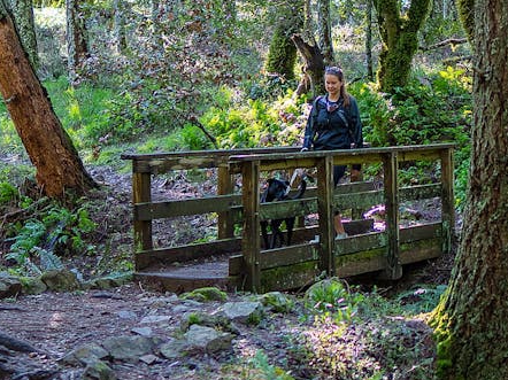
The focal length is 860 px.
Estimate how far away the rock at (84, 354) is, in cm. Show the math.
Edge pixels: (61, 361), (106, 350)
Actual span ≈ 30.8 cm
Span in the image = √((106 - 61)² + (361 - 350)²) = 46 px
Distance = focal length · actual span / span in the image = 860 · 30.8 / 46 = 575.8 cm
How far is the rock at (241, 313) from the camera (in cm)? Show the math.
Edge pixels: (219, 311), (263, 311)
Actual span ≈ 35.5 cm
Span in the image = 263 - 219 = 44 px
Distance = focal length · actual span / span in the image = 860 · 35.5 / 44 = 693.9 cm
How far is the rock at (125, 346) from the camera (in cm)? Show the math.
Edge pixels: (100, 346), (157, 346)
Actual span ≈ 39.8 cm
Span in the image = 157 - 100 = 57 px
Distance = focal length · actual span / span in the image = 860 · 39.8 / 57 = 600.5 cm
